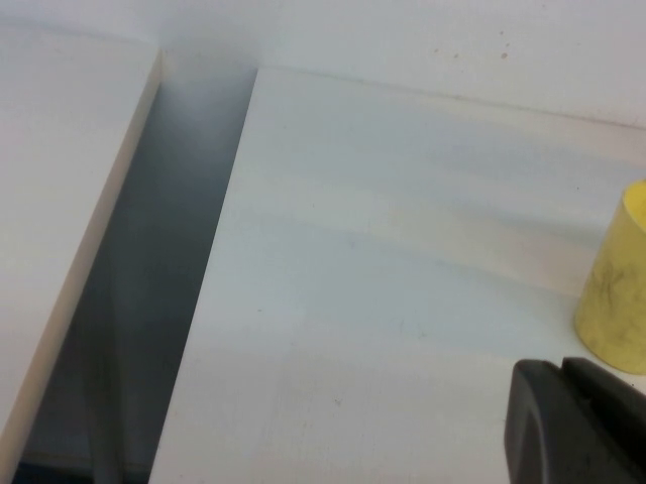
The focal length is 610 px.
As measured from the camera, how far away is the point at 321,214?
1.406 ft

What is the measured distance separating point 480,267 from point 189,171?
1.312 ft

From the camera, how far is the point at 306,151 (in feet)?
1.618

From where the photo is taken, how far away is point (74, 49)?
1.895 feet

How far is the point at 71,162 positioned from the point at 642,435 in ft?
1.392

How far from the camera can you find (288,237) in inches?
15.84

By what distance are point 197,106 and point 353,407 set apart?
435 mm

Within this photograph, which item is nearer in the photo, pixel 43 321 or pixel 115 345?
pixel 43 321

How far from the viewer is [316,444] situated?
28.7 cm

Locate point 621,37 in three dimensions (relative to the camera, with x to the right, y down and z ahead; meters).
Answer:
(0.276, -0.195, 0.561)

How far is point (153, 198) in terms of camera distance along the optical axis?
72.2 centimetres

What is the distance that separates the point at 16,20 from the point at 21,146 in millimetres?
233

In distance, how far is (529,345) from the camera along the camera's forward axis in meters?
0.355

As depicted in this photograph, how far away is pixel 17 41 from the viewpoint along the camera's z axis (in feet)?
1.875

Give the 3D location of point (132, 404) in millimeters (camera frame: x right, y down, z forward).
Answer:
(-290, 241, 955)

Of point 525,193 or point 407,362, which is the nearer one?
point 407,362

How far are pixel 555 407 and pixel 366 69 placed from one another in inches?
21.65

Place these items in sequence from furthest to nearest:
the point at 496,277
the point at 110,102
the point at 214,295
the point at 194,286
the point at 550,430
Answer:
1. the point at 194,286
2. the point at 110,102
3. the point at 496,277
4. the point at 214,295
5. the point at 550,430

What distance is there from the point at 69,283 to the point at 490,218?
11.51 inches

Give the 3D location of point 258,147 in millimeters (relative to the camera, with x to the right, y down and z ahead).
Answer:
(-48, -82, 486)

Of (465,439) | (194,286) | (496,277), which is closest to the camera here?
(465,439)

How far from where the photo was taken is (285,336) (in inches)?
13.16

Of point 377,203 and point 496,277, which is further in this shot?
point 377,203
